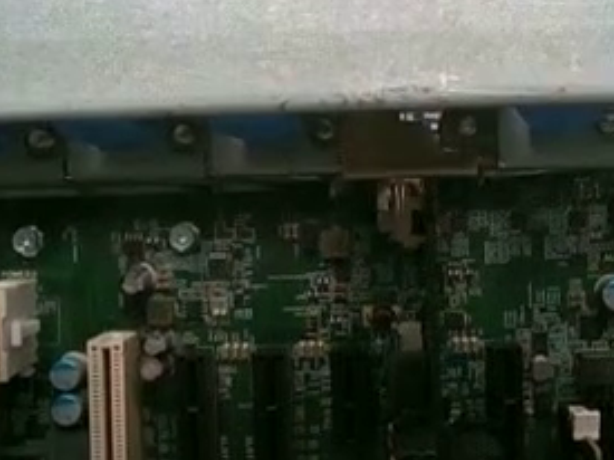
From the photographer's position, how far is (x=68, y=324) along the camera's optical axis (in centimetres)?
24.4

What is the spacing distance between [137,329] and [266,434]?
0.146 ft

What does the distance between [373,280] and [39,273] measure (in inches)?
3.52

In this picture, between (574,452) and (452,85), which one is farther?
(574,452)

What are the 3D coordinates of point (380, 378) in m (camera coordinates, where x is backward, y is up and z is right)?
(-0.237, -0.040, 0.020)

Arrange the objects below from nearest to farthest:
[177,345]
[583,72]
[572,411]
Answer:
[583,72] → [572,411] → [177,345]

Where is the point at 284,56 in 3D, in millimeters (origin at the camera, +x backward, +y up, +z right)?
(-85, 17, -2)

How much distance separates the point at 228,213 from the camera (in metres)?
0.239

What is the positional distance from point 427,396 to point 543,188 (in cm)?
6.3

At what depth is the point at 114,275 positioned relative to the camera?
24.2cm

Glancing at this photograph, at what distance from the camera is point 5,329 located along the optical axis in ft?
0.733

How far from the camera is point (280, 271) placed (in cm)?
23.8

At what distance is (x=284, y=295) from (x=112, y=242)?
0.158 feet

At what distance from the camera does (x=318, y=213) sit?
23.7cm

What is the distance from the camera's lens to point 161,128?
4.93 inches

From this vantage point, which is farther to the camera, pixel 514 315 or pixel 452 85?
pixel 514 315

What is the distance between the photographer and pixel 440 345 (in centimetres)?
23.4

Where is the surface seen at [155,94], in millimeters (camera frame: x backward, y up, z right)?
(-86, 13, -15)

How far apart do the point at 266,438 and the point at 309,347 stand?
2.7cm

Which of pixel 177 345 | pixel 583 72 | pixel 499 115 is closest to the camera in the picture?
pixel 583 72

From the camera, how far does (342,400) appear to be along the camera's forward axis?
0.770ft

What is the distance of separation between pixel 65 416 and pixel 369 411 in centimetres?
7.9
